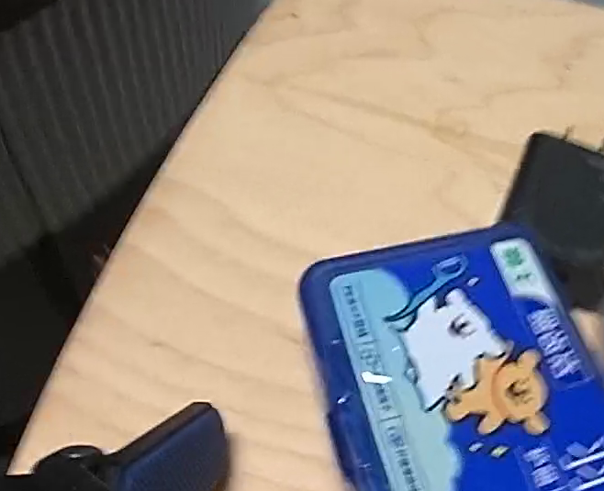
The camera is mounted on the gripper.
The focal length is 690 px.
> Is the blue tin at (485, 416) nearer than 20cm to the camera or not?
Yep
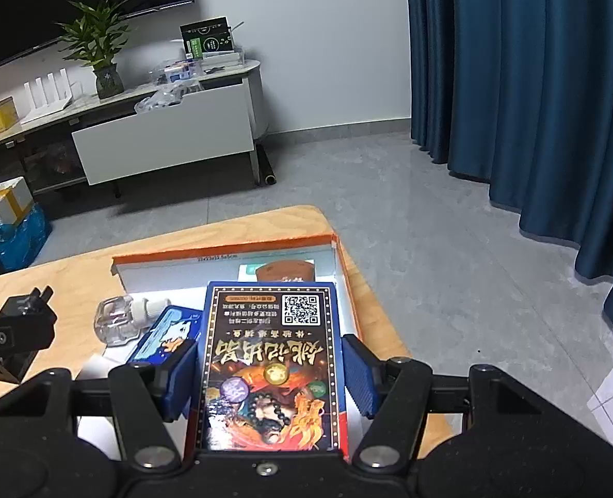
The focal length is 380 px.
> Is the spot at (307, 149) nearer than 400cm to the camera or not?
Yep
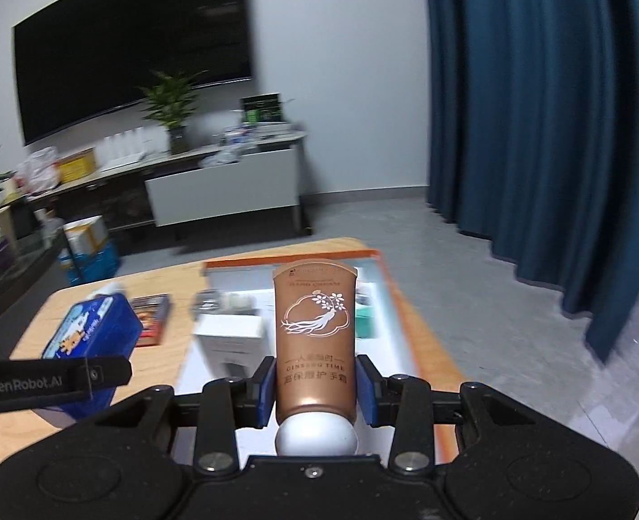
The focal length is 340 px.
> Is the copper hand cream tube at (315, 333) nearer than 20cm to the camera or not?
Yep
